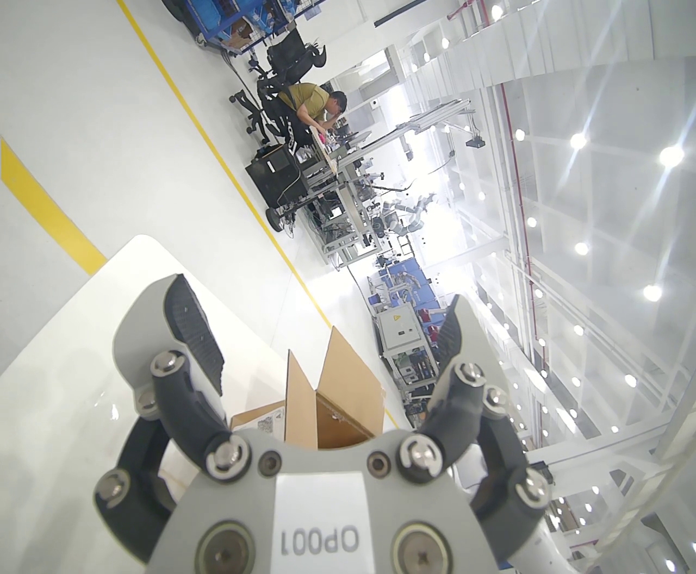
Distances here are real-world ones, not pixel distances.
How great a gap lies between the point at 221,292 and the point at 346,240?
9.210 feet

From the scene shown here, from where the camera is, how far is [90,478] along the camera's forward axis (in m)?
0.236

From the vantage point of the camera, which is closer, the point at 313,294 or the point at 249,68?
the point at 313,294

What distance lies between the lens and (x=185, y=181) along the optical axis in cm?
157.5

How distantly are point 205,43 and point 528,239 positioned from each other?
19.664 feet

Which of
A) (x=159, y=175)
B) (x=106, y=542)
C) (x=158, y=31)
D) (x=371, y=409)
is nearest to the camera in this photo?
(x=106, y=542)

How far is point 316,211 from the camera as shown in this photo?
4237mm

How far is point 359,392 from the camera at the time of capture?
51.8 cm

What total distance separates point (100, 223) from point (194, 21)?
2.707 meters

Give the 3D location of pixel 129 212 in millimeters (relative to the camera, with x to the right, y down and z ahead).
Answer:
(-900, -311, 1127)

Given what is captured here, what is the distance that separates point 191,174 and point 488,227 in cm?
615.8

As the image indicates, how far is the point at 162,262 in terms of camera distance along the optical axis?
434 mm

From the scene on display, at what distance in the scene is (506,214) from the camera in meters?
5.015

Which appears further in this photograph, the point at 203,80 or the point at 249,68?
the point at 249,68

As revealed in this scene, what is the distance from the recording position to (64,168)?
0.907m

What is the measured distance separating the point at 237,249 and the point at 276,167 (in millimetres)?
1104

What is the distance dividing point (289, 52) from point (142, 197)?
2892 millimetres

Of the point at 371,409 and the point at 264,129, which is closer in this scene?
the point at 371,409

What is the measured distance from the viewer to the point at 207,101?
2278 millimetres

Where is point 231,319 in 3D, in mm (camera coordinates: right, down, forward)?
(-208, 78, 544)

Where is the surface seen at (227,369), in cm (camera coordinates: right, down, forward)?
(-19.0, 16.1, 47.4)

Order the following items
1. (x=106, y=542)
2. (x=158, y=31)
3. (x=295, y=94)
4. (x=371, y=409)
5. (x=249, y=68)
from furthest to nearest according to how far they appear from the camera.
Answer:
(x=249, y=68) → (x=295, y=94) → (x=158, y=31) → (x=371, y=409) → (x=106, y=542)

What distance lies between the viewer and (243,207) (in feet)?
7.158
